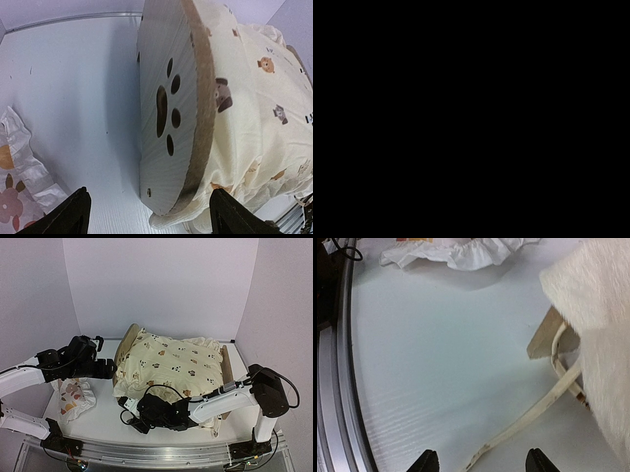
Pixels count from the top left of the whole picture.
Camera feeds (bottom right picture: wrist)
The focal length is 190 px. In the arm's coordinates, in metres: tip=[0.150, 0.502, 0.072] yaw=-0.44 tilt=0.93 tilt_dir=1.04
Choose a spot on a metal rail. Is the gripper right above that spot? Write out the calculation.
Metal rail: at (333, 368)
Going straight down, the gripper lands at: (473, 455)
Gap right in the image ≈ -0.161 m
Gap up in the image ≈ 0.077 m
Image right, in the arm's axes = (cos(yaw), sin(yaw)) = (cos(-0.44), sin(-0.44)) = (0.905, -0.426)
Image up, in the arm's axes = (-sin(yaw), cos(yaw)) = (0.426, 0.905)
Move = gap right * image right + gap up * image up = -0.161 * (0.905, -0.426) + 0.077 * (0.426, 0.905) = (-0.113, 0.138) m
Target = tip + move = (0.150, 0.502) + (-0.113, 0.138) = (0.037, 0.640) m
Length of the move = sqrt((-0.113)^2 + 0.138^2) = 0.178 m
Lined up (within 0.02 m)? 0.178 >= 0.02, so no
